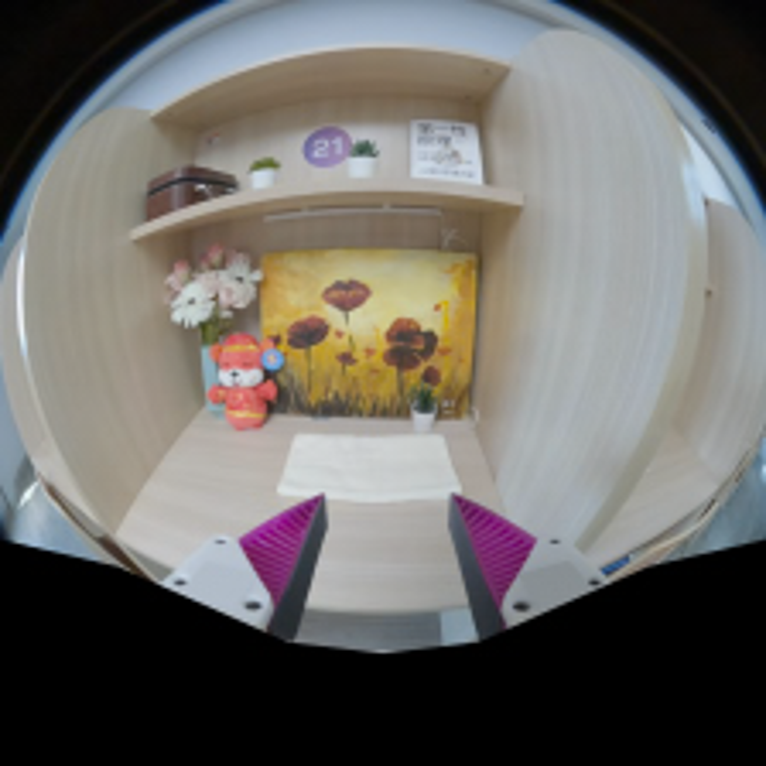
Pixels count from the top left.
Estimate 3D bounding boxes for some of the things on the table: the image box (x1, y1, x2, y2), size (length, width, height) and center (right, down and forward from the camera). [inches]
- cream cloth: [277, 434, 462, 503]; [12.9, 6.4, 0.7]; [-1.2, 6.3, 22.3] in

